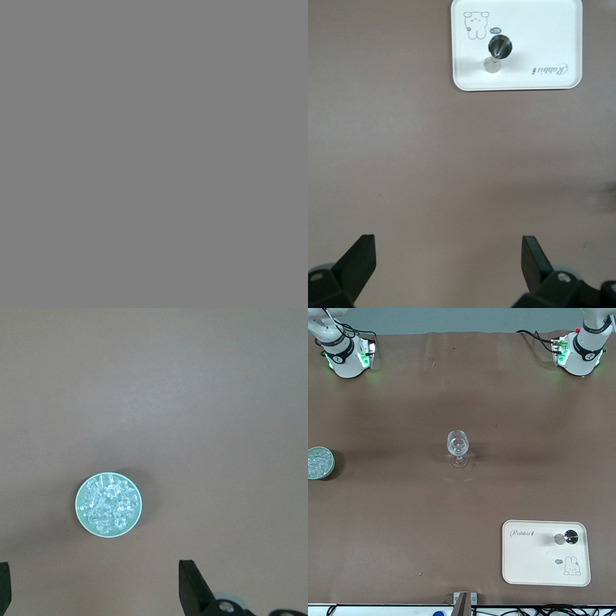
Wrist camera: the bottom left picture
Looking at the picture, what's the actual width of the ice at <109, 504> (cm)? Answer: 11.6 cm
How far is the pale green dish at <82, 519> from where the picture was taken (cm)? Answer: 58.2 cm
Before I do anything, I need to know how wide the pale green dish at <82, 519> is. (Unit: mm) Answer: 136 mm
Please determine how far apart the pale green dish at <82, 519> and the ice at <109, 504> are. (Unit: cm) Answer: 6.4 cm
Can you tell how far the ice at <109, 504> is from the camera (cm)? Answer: 58.8 cm
